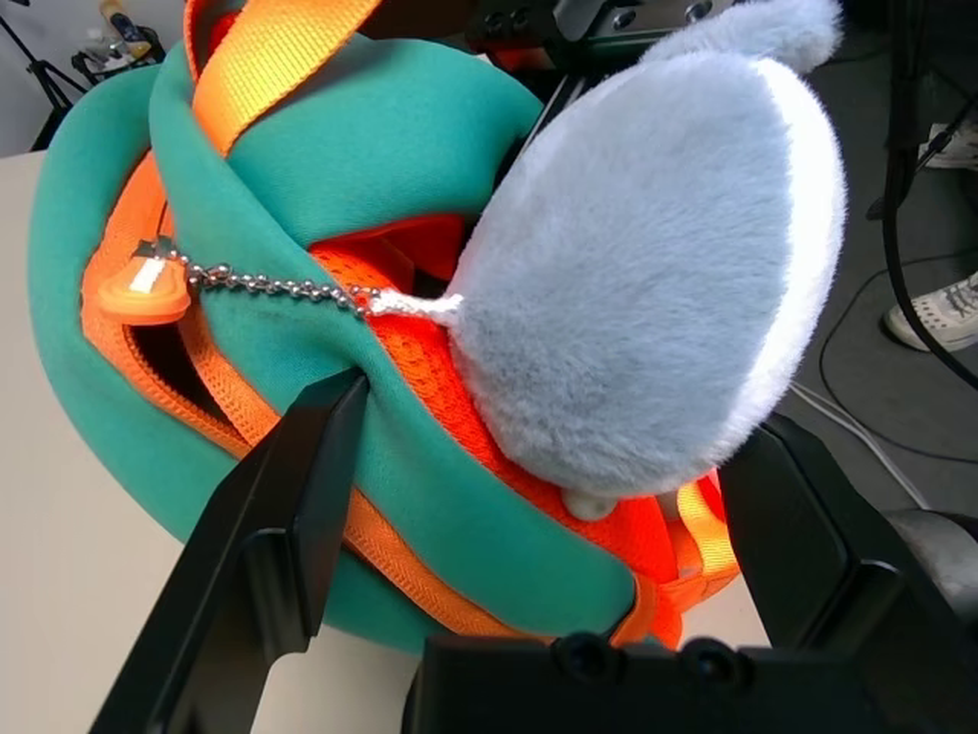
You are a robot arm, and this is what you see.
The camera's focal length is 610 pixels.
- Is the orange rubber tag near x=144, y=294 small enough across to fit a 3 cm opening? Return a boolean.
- true
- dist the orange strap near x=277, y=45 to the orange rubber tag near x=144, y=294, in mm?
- Just about 56 mm.
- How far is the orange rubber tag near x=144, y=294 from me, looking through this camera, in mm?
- I'd estimate 111 mm.
